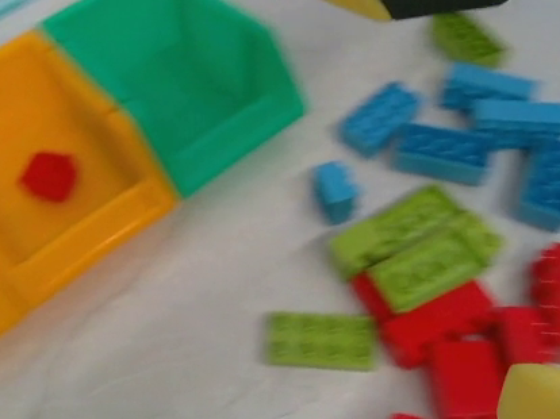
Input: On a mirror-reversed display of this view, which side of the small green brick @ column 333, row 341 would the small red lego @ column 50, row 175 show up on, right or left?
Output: right
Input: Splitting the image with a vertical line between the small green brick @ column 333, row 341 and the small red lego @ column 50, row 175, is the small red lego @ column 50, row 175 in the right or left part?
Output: left
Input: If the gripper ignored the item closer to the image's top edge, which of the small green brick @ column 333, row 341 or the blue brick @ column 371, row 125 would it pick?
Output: the small green brick
